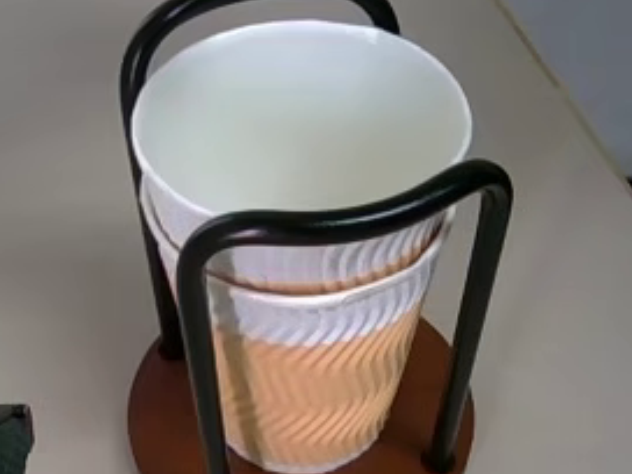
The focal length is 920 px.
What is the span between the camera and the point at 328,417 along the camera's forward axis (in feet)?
0.750

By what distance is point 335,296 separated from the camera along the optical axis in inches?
7.63

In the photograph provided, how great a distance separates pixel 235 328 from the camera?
8.13 inches

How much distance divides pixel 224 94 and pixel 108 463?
0.120 metres

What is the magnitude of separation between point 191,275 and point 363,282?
0.037m

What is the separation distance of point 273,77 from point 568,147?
174 millimetres

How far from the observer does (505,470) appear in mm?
266

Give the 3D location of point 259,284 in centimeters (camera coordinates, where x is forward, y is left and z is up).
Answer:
(19.4, 1.2, -1.0)

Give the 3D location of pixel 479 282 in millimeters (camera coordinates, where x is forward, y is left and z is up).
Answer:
(204, -35, -10)

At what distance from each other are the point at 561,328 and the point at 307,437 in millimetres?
109

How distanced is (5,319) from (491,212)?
18.8 centimetres

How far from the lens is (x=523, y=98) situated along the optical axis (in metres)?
0.388

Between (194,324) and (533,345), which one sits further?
(533,345)

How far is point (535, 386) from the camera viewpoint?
287mm

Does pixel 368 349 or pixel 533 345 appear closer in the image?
pixel 368 349

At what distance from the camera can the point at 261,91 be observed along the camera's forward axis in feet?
0.759

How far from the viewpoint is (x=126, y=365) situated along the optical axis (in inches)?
11.63

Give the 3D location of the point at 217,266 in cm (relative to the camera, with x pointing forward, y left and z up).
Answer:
(19.3, 2.1, -0.6)

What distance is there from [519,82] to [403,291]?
0.715 feet

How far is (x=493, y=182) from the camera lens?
181mm
